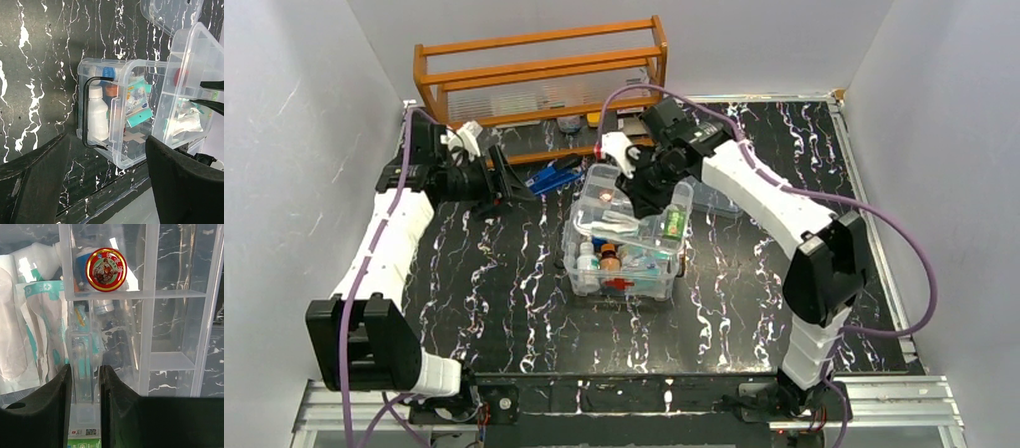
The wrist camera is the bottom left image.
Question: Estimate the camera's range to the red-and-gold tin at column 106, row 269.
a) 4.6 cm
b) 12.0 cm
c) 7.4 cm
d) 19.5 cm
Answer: b

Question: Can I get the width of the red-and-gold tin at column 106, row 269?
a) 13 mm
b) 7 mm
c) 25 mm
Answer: c

